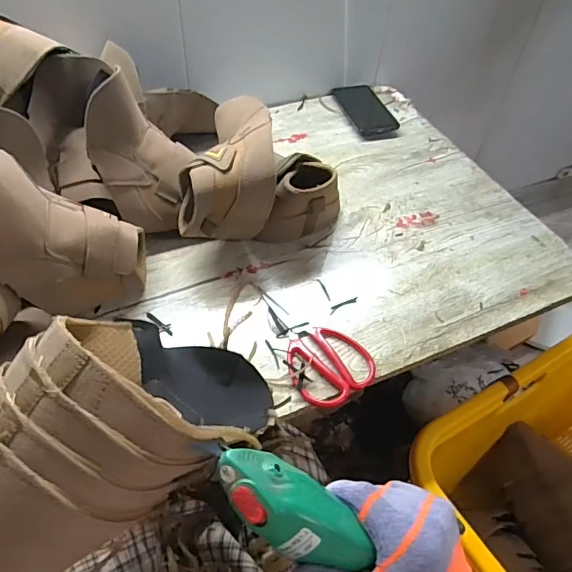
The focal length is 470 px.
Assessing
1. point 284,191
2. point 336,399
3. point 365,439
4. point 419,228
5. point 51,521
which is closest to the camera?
point 51,521

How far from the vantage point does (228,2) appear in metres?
0.81

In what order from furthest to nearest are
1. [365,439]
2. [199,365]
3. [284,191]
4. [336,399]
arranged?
[365,439] > [284,191] > [336,399] > [199,365]

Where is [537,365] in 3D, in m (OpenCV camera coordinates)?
(0.406, 0.128, 0.759)

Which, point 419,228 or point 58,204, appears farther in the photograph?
point 419,228

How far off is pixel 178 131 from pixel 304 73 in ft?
1.07

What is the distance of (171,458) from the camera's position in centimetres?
27.8

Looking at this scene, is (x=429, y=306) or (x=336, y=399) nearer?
(x=336, y=399)

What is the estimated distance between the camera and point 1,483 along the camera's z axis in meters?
0.24

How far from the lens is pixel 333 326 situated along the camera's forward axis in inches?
24.05

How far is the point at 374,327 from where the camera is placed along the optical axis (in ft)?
2.02

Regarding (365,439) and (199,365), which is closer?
(199,365)

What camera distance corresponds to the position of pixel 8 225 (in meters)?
0.46

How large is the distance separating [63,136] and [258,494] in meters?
0.59

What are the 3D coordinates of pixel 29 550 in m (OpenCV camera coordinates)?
(-0.142, 0.146, 0.261)

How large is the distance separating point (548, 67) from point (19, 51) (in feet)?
4.97

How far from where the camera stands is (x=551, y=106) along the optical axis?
5.085 ft

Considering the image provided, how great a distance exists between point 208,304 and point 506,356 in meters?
0.92

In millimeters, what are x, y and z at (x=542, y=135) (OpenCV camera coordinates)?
(878, -514, 1612)

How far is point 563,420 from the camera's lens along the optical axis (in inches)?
39.05

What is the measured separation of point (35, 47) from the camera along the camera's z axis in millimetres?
581

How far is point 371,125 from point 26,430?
32.56 inches

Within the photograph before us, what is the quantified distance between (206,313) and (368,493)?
1.153 ft
